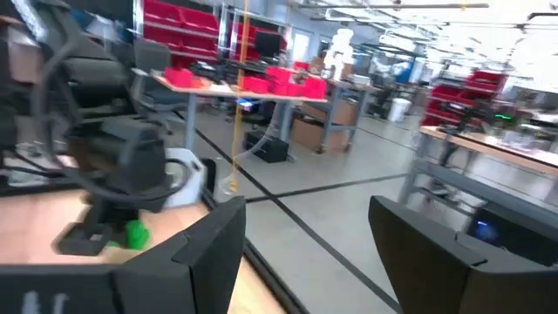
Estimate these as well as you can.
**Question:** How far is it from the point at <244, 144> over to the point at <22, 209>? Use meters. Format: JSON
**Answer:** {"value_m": 2.968}

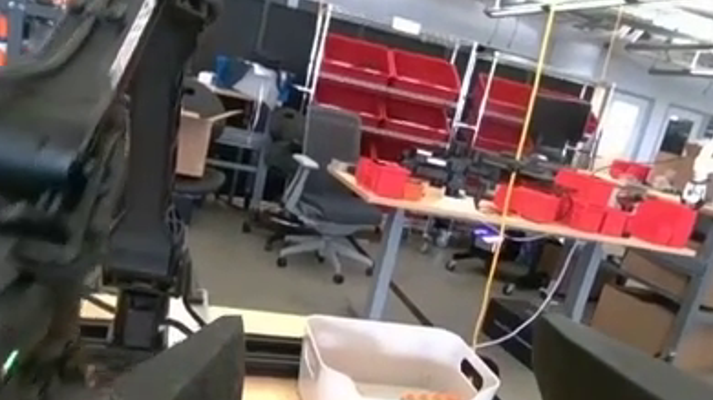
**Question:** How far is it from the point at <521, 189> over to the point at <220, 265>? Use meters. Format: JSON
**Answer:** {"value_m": 1.750}

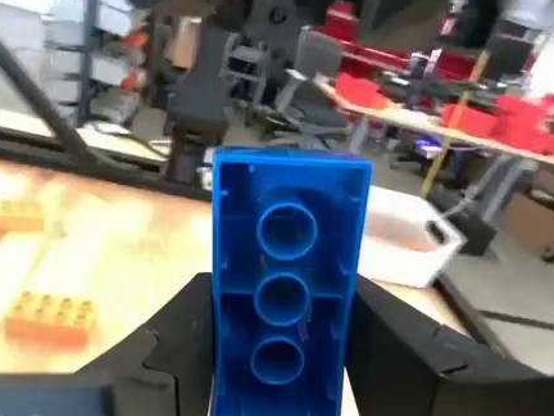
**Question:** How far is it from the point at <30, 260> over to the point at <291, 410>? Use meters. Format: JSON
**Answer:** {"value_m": 0.376}

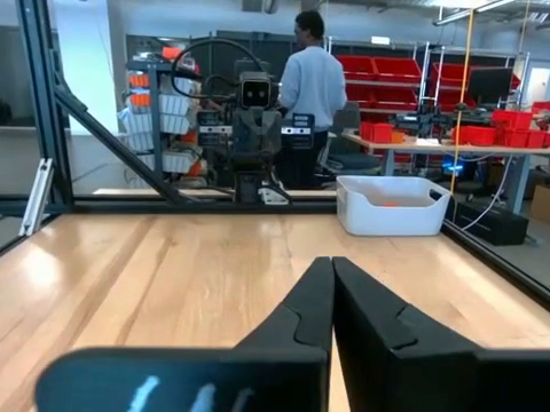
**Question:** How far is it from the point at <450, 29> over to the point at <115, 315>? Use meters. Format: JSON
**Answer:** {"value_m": 5.546}

